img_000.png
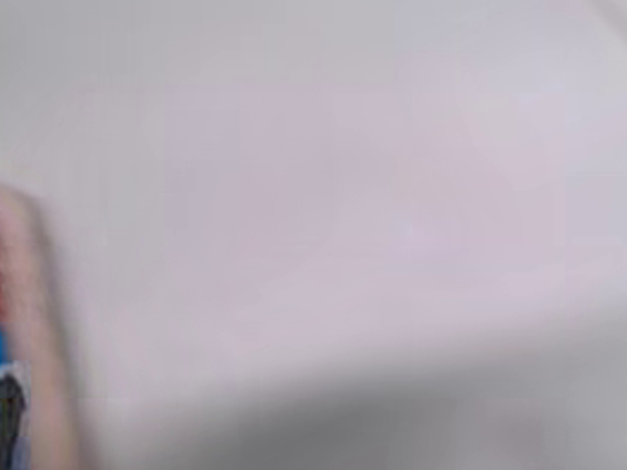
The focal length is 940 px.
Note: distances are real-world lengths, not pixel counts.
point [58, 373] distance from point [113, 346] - 1.2 centimetres
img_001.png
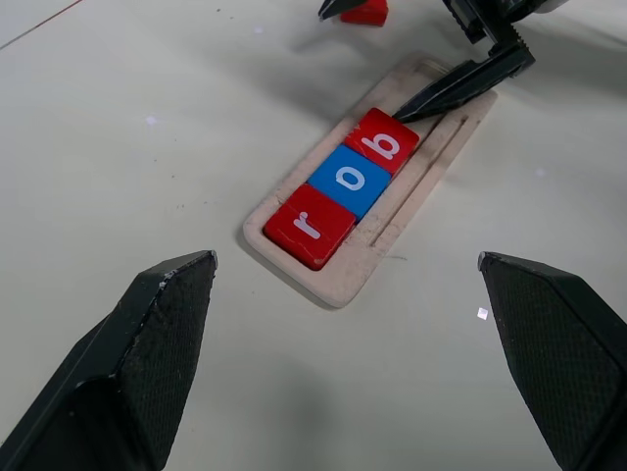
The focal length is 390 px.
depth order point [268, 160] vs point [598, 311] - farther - point [268, 160]
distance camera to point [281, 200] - 18.2 centimetres
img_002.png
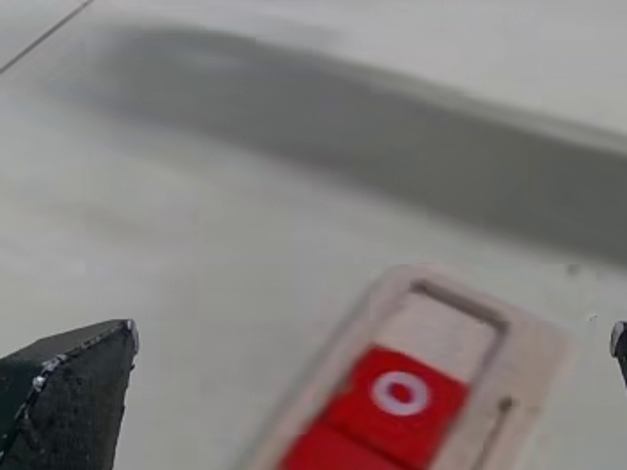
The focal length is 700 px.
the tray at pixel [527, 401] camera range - 19.7 centimetres
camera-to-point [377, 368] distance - 20.0 centimetres
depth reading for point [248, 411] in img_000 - 17.1 centimetres
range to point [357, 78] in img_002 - 29.3 centimetres
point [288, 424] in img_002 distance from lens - 19.0 centimetres
